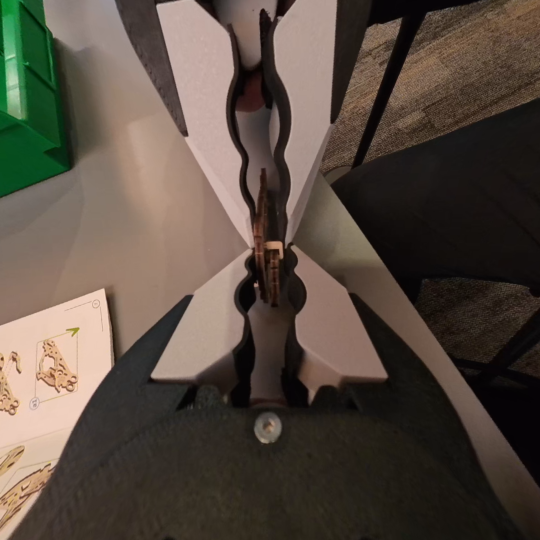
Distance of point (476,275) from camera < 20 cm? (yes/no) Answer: no
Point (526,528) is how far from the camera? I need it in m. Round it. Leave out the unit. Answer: 0.12
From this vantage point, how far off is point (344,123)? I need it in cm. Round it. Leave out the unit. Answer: 96
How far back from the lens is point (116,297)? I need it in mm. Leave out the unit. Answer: 177
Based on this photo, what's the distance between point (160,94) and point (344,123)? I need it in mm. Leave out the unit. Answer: 1090
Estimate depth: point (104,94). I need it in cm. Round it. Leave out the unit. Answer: 22
